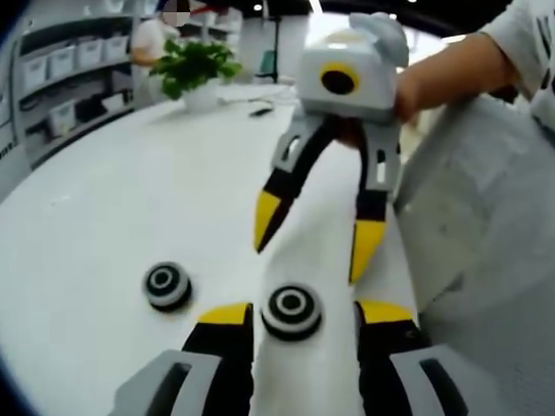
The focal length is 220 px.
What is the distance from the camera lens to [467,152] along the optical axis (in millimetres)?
181

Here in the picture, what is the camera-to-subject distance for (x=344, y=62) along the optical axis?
0.352ft

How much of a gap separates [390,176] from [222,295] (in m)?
0.161

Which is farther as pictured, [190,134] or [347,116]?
[190,134]

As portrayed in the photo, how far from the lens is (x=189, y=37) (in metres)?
2.445

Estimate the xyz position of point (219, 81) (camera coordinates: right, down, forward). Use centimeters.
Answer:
(-25.2, -51.5, 76.1)

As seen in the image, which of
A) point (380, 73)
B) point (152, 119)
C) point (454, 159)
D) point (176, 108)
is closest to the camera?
point (380, 73)

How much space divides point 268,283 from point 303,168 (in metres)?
0.102

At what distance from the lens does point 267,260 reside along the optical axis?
0.636ft

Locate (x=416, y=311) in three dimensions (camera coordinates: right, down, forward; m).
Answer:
(0.114, 0.089, 0.139)

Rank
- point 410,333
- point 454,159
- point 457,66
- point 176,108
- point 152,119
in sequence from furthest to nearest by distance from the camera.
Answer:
point 176,108, point 152,119, point 454,159, point 457,66, point 410,333

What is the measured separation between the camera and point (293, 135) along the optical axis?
0.178 m

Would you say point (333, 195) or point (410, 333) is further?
point (333, 195)

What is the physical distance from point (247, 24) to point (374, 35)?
526.2 cm

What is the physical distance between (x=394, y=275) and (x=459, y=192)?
12.9 centimetres

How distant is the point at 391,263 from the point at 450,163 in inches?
6.22

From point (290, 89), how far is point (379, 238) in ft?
4.722

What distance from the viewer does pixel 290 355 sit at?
12.4 cm

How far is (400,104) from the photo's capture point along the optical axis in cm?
15.8

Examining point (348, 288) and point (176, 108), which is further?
point (176, 108)

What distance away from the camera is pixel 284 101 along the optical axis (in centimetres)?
88.2

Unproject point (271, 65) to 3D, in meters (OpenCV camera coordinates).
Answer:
(-0.091, -1.365, 1.773)

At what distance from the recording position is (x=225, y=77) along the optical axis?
697 mm
